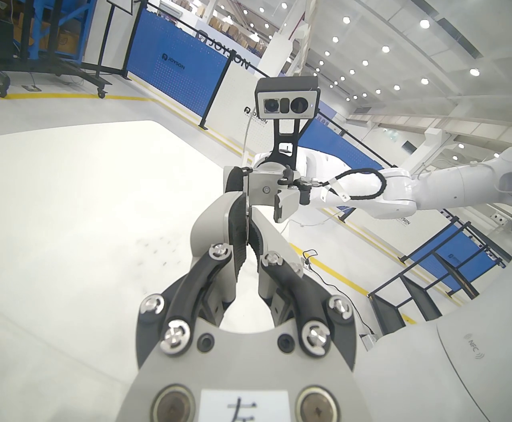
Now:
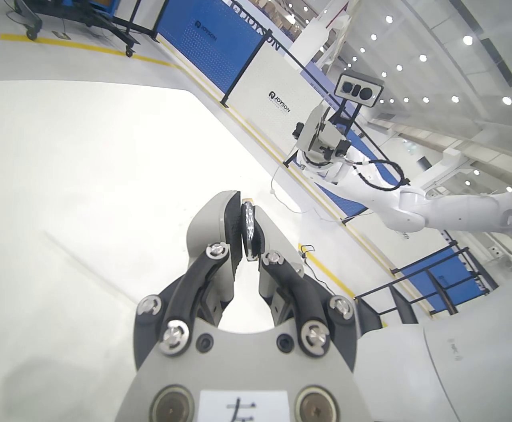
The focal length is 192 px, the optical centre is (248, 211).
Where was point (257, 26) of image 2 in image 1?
[224, 50]
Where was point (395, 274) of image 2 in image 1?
[404, 262]
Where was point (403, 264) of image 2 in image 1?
[410, 250]
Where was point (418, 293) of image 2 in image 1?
[432, 277]
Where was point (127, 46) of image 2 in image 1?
[98, 88]
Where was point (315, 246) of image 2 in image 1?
[317, 249]
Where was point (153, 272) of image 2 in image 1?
[107, 323]
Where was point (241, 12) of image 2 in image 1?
[207, 40]
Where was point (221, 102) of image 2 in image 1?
[199, 125]
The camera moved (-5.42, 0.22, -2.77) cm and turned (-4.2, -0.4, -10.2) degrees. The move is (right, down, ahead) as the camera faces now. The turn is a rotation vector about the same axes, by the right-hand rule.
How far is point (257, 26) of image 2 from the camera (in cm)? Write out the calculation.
Match in image 1: (224, 50)
Lens distortion: too large to triangulate
Depth: about 244.8 cm
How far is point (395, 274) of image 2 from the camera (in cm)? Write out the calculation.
Match in image 1: (404, 262)
Lens distortion: too large to triangulate
Depth: about 392.8 cm
